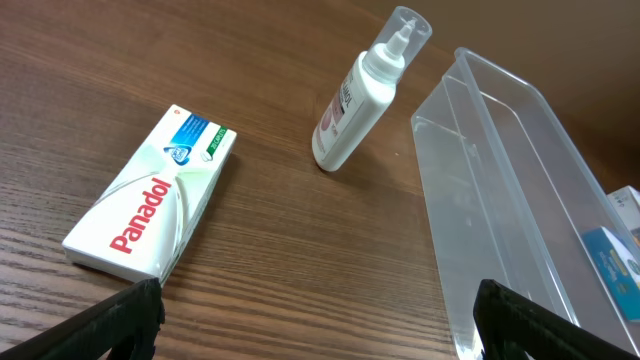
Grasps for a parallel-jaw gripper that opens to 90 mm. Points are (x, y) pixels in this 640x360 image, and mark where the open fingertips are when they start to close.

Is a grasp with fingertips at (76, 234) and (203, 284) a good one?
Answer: No

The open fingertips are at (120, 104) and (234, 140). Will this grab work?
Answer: No

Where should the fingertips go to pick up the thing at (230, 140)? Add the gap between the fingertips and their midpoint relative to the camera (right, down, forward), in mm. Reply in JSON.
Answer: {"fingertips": [[109, 171], [219, 216]], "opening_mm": 75, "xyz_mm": [-104, 9, 217]}

